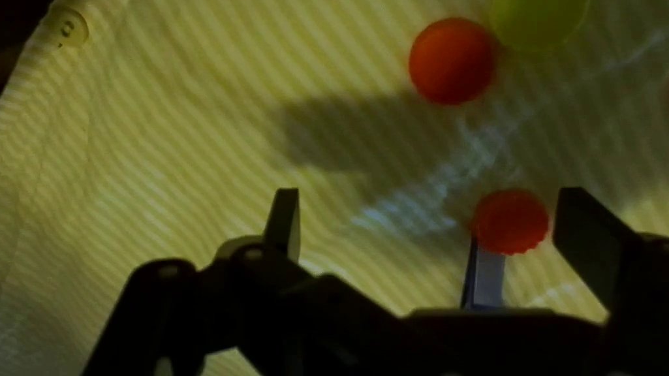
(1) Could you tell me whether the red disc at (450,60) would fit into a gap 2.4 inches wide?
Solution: yep
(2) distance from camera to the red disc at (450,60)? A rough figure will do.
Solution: The camera is 18 centimetres from the red disc at (450,60).
